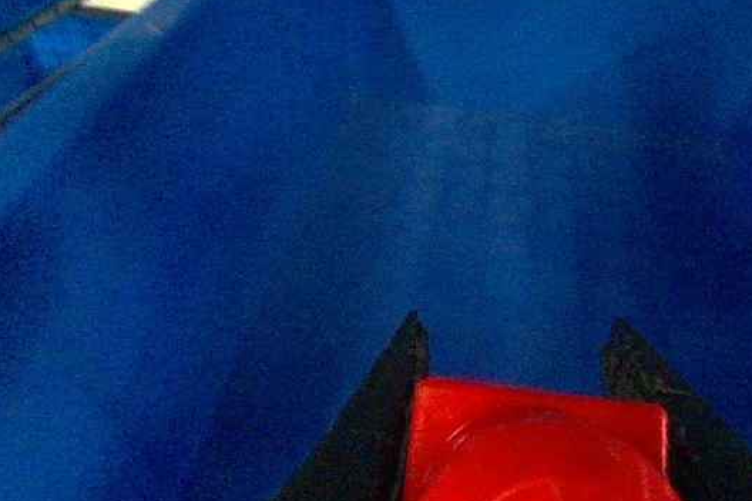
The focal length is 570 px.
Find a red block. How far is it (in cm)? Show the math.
Pixel: (544, 454)
Opposite edges: (408, 454), (667, 454)
Size in the image = 667 - 408 = 259 px
Physical size ≈ 3.2 cm
Distance from the camera = focal length * physical size / size in the image = 570 * 3.2 / 259 = 7.0 cm
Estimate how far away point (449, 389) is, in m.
0.078
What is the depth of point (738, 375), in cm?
32.0
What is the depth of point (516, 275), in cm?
35.5
